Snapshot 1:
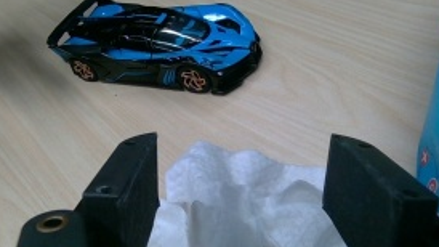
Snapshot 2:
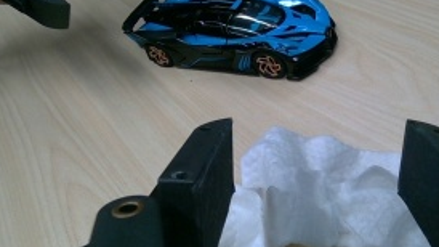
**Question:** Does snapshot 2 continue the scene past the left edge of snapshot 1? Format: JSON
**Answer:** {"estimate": "yes"}

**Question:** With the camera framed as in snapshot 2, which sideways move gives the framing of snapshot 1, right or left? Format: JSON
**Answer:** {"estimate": "right"}

